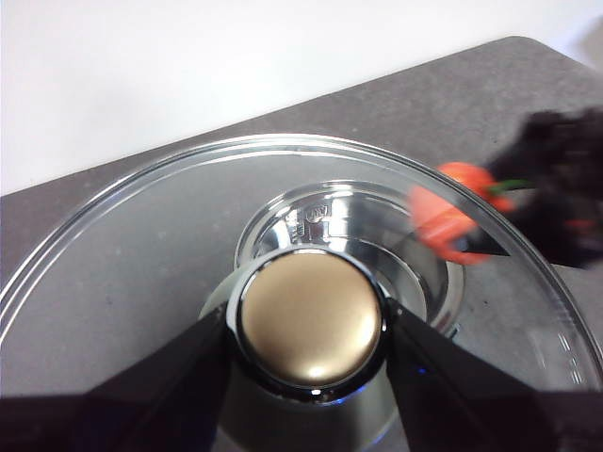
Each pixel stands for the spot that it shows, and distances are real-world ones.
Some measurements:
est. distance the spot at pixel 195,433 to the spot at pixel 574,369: 0.151 m.
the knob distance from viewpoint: 0.108 m.
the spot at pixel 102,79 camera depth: 0.670 m.
